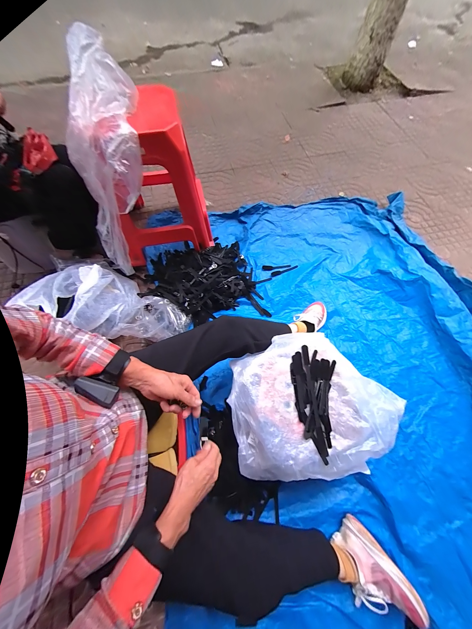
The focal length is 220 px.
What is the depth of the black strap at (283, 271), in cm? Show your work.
Edge pixels: (270, 274), (297, 265)
Real size ≈ 13.4 cm
Size in the image = sqrt((297 - 270)^2 + (274 - 265)^2) = 28 px
Depth = focal length * real size / size in the image = 220 * 13.4 / 28 = 105.3 cm
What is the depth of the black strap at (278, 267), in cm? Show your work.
Edge pixels: (261, 267), (290, 267)
Real size ≈ 13.5 cm
Size in the image = 290 - 261 = 29 px
Depth = focal length * real size / size in the image = 220 * 13.5 / 29 = 102.4 cm
